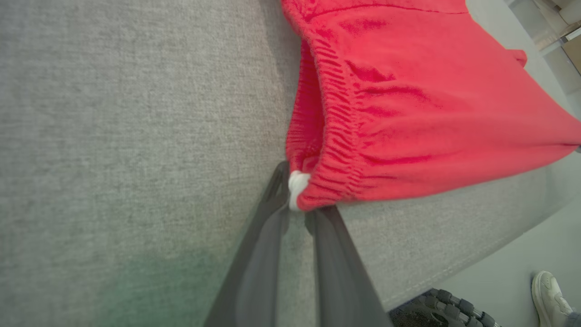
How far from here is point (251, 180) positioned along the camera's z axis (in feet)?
0.319

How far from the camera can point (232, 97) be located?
0.101 m

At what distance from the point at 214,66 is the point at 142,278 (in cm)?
9.1

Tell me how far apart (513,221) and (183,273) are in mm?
241

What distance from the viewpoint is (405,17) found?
0.154 m

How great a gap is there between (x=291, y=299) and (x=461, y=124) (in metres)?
0.142

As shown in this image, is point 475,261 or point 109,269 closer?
point 109,269

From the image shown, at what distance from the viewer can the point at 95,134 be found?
79mm

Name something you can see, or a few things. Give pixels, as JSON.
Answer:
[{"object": "ribbed waistband", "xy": [336, 150]}]

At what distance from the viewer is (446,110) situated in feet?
0.450

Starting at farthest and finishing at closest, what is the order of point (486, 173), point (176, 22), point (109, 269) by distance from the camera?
1. point (486, 173)
2. point (176, 22)
3. point (109, 269)

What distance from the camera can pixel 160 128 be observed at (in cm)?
8.8

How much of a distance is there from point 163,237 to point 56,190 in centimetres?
3.9

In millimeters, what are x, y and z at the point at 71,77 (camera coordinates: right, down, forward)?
(-83, -30, 80)

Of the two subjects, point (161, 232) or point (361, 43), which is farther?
point (361, 43)

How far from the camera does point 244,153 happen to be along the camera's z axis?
9.8 centimetres

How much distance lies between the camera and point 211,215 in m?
0.089

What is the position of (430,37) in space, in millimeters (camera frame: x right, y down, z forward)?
(106, -89, 163)
